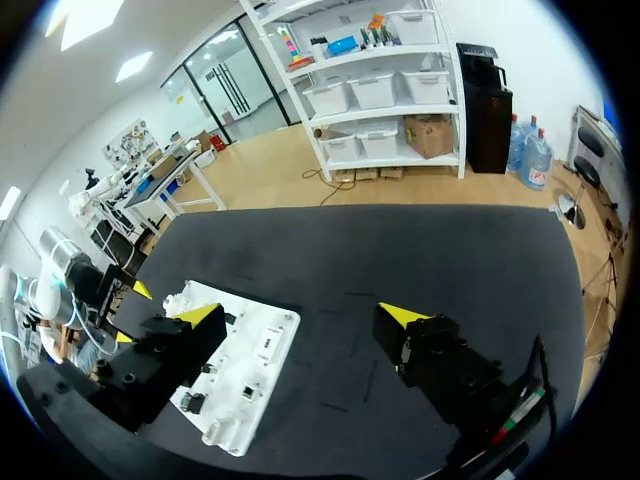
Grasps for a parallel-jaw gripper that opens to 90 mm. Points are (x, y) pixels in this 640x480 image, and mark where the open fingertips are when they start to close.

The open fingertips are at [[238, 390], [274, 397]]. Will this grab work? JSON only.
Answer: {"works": true}

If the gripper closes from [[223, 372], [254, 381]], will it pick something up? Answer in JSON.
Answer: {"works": false, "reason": "finger_hits_object"}

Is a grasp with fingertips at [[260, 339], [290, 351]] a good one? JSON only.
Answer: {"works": true}

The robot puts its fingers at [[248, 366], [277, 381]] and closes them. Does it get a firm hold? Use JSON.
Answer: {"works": false, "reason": "misses"}

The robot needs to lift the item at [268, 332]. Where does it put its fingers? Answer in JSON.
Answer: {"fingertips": [[260, 363], [285, 323]]}

